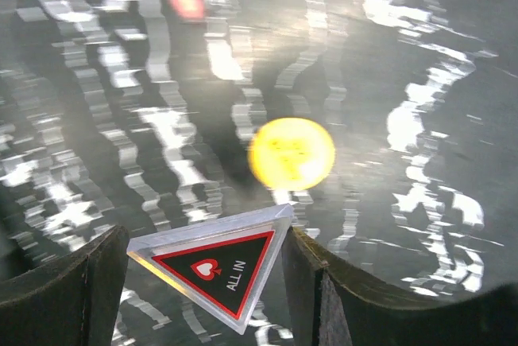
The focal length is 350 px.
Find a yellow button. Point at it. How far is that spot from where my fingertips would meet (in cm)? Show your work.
Where the fingertips would meet: at (204, 234), depth ≈ 14.9 cm
Yellow button: at (291, 150), depth ≈ 23.3 cm
Forward = object depth − fingertip depth = 23.3 − 14.9 = 8.4 cm
Right of the fingertips ≈ 5.4 cm
Down from the fingertips ≈ -4.6 cm
Total distance = √(forward² + right² + down²) = √(8.4² + 5.4² + (-4.6)²) = 11.0 cm
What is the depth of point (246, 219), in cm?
14.3
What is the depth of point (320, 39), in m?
0.212
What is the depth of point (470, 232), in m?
0.241
